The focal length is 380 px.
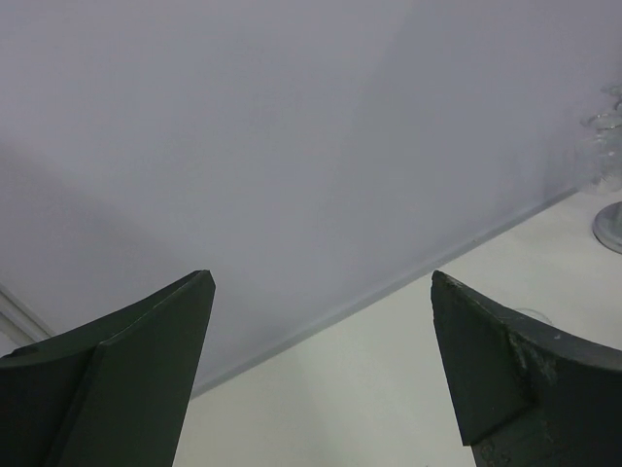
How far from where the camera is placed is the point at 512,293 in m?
0.652

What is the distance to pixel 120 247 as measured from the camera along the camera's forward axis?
1.864 ft

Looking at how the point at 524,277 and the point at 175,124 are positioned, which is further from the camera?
the point at 524,277

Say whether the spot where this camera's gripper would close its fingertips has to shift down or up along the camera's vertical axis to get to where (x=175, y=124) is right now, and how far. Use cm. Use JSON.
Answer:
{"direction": "up", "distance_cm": 17.0}

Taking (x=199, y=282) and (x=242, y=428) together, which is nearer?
(x=199, y=282)

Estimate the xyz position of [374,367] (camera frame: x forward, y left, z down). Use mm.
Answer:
(628, -97, 220)

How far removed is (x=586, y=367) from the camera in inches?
2.41

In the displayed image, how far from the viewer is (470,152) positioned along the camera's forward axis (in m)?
0.704

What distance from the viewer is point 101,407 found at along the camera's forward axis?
0.076 m

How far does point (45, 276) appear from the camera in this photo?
55.0cm

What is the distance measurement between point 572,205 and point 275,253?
2.022 feet

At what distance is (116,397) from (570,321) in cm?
66.6

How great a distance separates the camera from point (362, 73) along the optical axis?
0.574 metres

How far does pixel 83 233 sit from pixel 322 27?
44.8cm

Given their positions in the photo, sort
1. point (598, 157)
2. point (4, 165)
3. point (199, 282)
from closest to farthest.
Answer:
point (199, 282) < point (4, 165) < point (598, 157)

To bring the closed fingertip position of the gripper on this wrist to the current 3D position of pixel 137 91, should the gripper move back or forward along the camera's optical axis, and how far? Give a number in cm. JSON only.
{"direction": "forward", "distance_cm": 33.8}

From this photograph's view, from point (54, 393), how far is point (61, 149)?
530 mm

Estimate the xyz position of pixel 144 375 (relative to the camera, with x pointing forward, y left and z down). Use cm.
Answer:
(9.4, 4.3, 3.5)

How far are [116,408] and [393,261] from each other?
70.5 cm

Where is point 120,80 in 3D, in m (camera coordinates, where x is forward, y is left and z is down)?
(0.475, 0.247, -0.194)

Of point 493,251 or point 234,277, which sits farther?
point 493,251

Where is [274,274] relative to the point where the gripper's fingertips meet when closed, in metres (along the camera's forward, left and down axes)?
(0.531, 0.075, 0.054)

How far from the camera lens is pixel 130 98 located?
488mm

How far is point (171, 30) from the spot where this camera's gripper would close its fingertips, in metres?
0.458

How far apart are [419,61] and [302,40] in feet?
0.639

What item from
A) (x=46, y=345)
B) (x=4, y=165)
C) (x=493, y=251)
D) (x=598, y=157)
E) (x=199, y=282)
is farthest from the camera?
(x=493, y=251)

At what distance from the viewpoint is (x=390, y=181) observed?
2.212 feet
